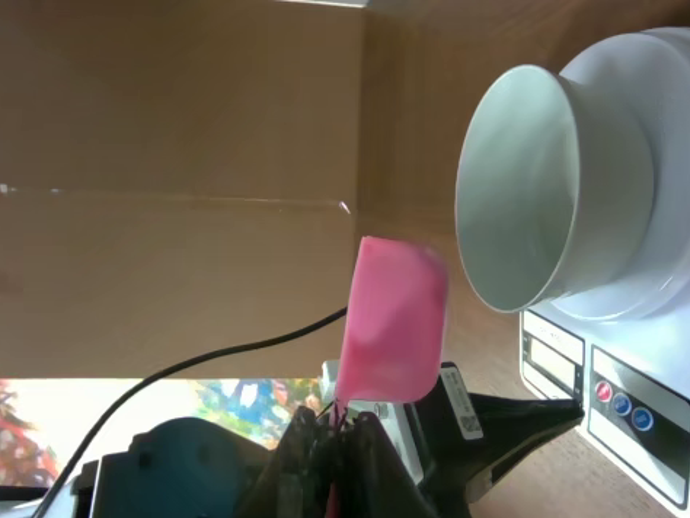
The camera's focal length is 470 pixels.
Operator: Along the viewing direction, how far away is the bowl at (555, 179)?
[1] 0.266 metres [2] 0.556 metres
Robot: [1]
Operator: If we only count the gripper's forward direction, how far is the scale at (635, 347) from the fingertips?
[1] 0.055 metres [2] 0.184 metres [3] 0.082 metres [4] 0.123 metres
Robot: [4]
Operator: Break down the path from the hand to the pink scoop at (396, 317) into its three gripper-frame parts.
Robot: Right 0.011 metres, then up 0.016 metres, then forward 0.019 metres
